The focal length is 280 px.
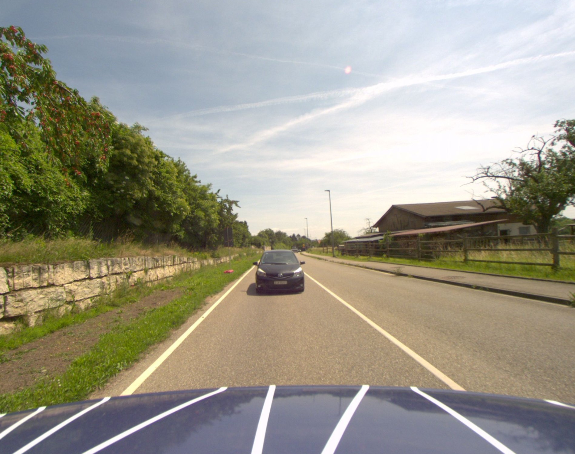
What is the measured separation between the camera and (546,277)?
373 inches

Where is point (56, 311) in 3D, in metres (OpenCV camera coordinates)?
(-5.21, 1.90, 5.79)

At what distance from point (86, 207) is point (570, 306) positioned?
1375 cm

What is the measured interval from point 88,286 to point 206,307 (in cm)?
319

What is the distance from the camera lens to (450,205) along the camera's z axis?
37640 millimetres

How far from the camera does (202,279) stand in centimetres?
1479

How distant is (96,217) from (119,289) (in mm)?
4400

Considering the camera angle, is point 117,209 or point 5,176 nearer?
point 5,176

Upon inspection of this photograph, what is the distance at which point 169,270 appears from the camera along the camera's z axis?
13.1 m

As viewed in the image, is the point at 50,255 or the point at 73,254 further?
the point at 73,254

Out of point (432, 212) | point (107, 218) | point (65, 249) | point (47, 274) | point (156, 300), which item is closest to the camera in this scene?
point (47, 274)

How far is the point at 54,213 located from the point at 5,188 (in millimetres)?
2359

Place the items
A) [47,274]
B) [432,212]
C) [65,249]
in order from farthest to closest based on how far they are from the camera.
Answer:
[432,212] > [65,249] > [47,274]

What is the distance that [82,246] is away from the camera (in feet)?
25.4

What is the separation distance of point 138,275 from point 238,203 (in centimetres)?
1729

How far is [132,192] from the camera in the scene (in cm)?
1059

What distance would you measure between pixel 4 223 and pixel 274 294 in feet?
26.4

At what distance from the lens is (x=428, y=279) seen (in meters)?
11.4

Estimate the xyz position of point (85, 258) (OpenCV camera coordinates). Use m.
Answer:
(-5.54, 0.86, 7.18)

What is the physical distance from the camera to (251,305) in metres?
7.87

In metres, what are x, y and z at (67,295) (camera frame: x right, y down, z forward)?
(-5.33, 1.65, 6.24)

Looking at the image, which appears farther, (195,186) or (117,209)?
(195,186)

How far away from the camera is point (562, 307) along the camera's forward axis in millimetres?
6461
